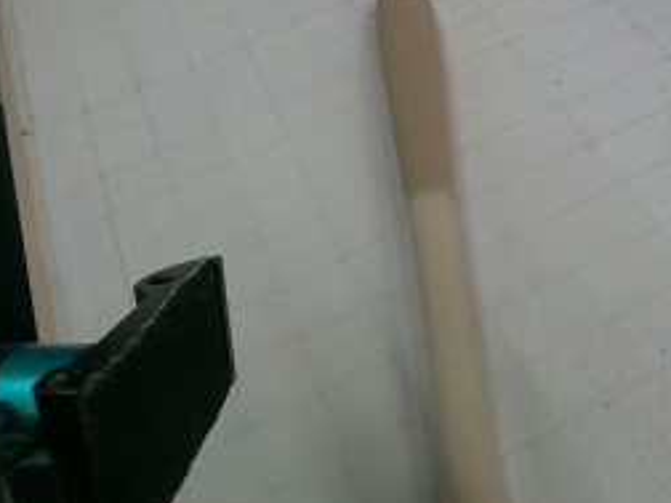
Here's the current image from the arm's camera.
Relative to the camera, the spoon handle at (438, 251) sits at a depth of 0.18 m.
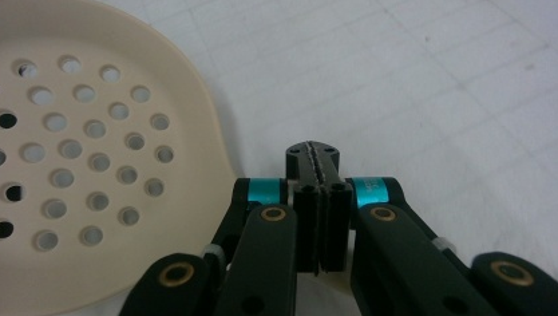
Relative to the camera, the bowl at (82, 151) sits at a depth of 0.11 m.
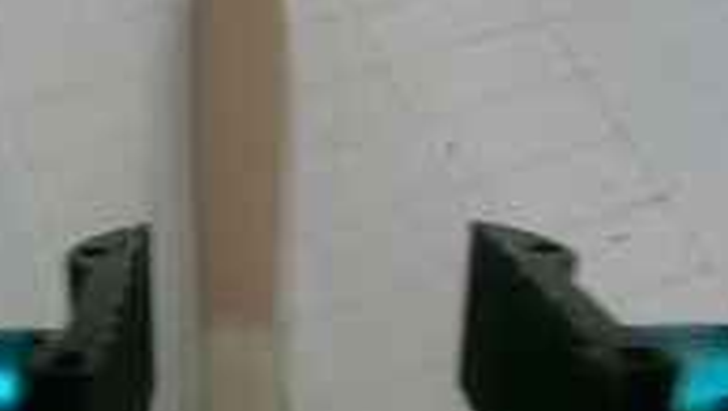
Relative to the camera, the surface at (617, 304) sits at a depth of 0.19 m.
